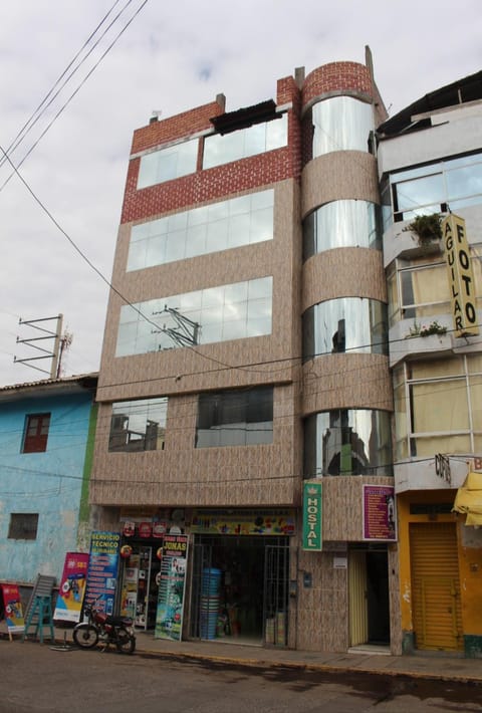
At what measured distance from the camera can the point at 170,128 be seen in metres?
23.7

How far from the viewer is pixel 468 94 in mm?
19656

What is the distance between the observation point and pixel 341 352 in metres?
17.2

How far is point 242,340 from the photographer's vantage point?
1862 cm

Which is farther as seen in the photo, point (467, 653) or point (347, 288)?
point (347, 288)

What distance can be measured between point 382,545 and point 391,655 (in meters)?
2.63

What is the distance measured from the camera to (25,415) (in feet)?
77.8

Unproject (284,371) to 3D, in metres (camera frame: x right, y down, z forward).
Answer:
(1.29, 0.43, 17.59)

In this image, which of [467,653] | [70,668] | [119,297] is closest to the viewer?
[70,668]

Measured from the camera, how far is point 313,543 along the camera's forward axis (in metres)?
15.8

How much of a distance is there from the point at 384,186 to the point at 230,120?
22.1 feet

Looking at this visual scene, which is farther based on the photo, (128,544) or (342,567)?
(128,544)

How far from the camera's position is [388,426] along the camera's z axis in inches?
655

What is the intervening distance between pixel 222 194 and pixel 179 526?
11.4 m

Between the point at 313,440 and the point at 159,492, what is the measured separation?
17.0 feet

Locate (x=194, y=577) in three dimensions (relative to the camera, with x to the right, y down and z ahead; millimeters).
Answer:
(-1410, 6687, 18062)

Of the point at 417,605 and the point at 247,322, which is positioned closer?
the point at 417,605

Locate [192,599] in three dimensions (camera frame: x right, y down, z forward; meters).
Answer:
(-1.46, 7.26, 17.91)

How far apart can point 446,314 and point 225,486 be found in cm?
788

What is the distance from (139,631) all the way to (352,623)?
6.86 m

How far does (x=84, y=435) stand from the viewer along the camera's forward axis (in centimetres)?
2173

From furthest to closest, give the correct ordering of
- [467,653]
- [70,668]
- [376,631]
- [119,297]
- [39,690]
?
[119,297]
[376,631]
[467,653]
[70,668]
[39,690]

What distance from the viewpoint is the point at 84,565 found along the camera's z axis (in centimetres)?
1917
